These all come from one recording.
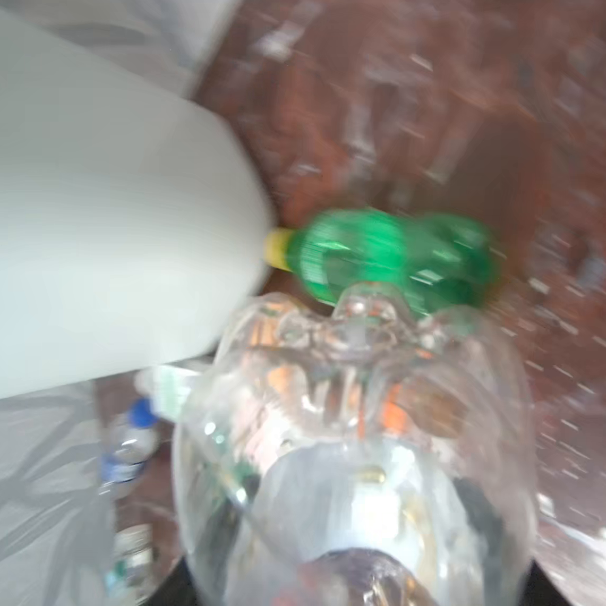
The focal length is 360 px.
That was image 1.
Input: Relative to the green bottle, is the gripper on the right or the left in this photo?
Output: Left.
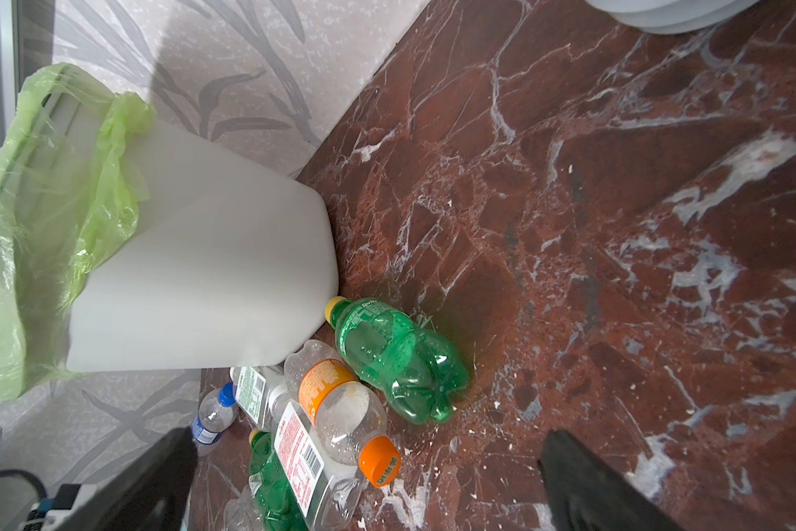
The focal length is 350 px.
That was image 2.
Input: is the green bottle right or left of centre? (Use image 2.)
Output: Left.
